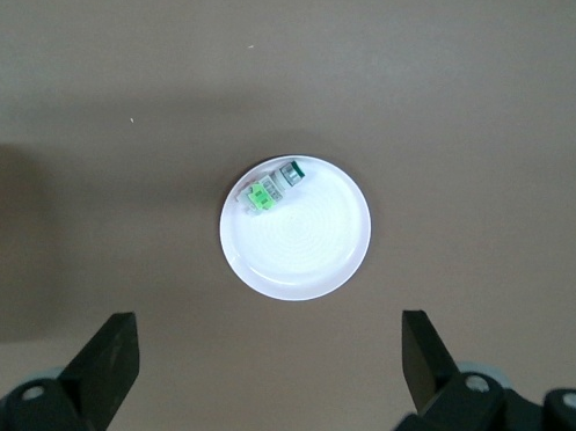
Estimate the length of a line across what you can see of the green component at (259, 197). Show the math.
Actual size ≈ 3.3 cm
Endpoints: (251, 187), (268, 209)
Apparent size = √((268 − 251)² + (209 − 187)²) = 28 px
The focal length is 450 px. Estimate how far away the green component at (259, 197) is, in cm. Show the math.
Depth = focal length × actual size ÷ apparent size = 450 × 3.3 ÷ 28 = 53.0 cm
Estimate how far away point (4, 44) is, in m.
0.519
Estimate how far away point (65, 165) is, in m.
0.544
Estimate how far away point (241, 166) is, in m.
0.553
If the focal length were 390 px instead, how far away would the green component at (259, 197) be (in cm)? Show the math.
Depth = focal length × actual size ÷ apparent size = 390 × 3.3 ÷ 28 = 46.0 cm
